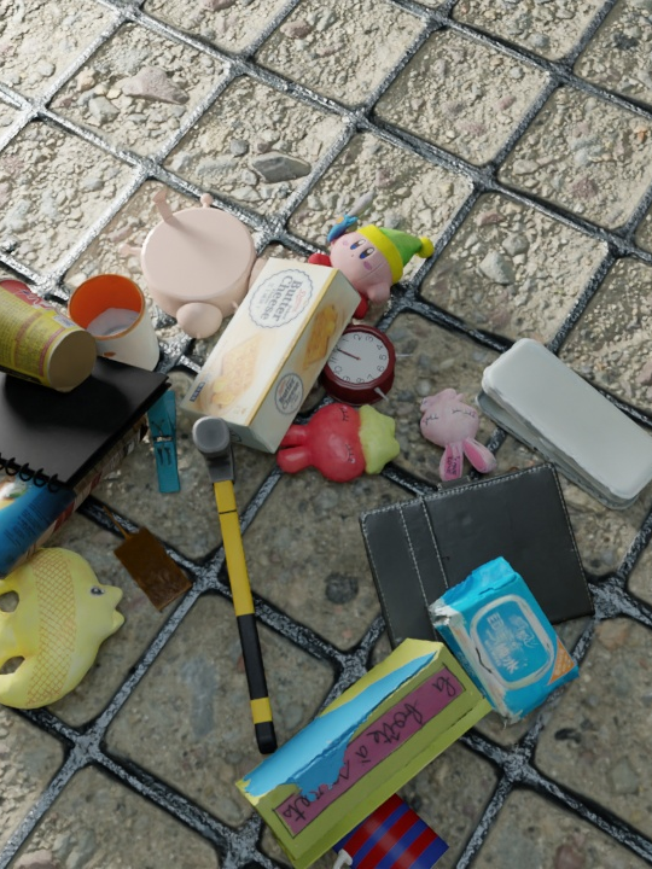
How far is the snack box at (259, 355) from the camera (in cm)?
119.3
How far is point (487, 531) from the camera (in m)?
1.092
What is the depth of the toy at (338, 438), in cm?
118.1
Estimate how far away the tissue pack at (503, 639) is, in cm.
105.8
